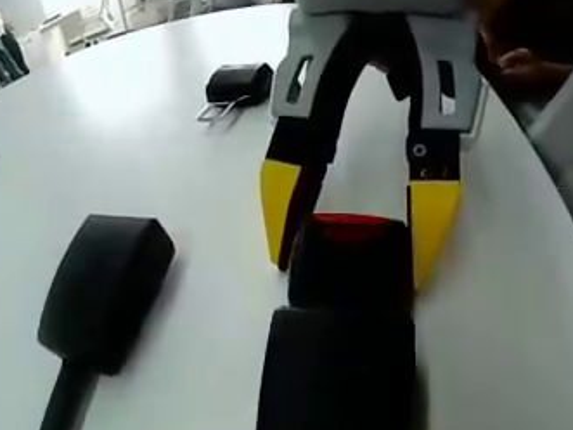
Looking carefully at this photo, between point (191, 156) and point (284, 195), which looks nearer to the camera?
point (284, 195)

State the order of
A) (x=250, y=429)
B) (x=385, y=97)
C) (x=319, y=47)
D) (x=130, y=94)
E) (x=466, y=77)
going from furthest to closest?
(x=130, y=94) > (x=385, y=97) > (x=319, y=47) > (x=466, y=77) > (x=250, y=429)

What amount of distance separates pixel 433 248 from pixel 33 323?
21.2 cm

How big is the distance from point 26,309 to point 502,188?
0.30 meters

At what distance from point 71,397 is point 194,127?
0.683 ft

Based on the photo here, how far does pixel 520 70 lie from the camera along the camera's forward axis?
534 mm

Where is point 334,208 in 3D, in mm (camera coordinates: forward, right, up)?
(196, 26, 3)

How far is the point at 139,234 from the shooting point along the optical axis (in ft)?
0.54

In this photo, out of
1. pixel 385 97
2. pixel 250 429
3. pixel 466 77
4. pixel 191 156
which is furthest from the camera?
pixel 385 97

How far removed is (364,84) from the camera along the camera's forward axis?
303mm

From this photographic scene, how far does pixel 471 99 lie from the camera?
0.459 feet

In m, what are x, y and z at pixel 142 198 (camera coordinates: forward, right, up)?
(0.222, -0.092, 0.013)

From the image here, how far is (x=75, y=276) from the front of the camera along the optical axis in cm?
14.6

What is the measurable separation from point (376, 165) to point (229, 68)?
16.5 cm

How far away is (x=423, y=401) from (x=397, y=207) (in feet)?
0.35

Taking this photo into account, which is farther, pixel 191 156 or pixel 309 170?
pixel 191 156

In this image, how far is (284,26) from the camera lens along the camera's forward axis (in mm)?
462

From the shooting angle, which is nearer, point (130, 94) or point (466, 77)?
point (466, 77)

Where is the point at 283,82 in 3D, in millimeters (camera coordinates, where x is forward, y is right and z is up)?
(176, -3, 67)

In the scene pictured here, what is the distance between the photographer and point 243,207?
204mm

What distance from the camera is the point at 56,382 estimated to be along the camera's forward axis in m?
0.13

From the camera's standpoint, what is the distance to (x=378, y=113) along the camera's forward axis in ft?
0.86

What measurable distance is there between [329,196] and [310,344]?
0.347 ft
